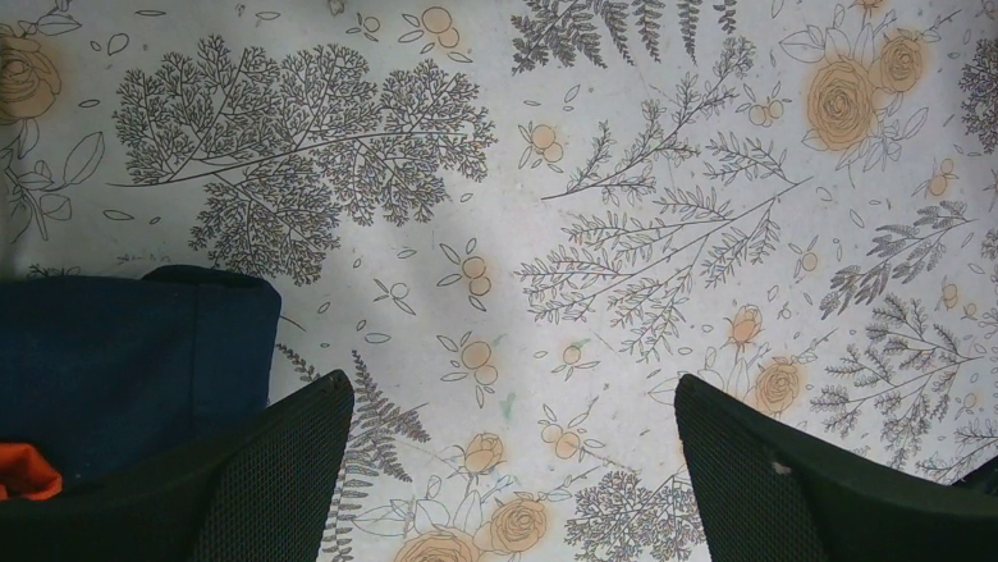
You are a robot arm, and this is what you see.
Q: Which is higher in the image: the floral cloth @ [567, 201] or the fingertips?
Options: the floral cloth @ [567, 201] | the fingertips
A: the floral cloth @ [567, 201]
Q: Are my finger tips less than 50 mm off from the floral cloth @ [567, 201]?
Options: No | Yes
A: No
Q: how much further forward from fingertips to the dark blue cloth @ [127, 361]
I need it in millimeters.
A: 19 mm.
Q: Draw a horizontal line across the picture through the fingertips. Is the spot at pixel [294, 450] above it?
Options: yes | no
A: no
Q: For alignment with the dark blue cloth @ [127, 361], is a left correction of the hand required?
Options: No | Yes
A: Yes
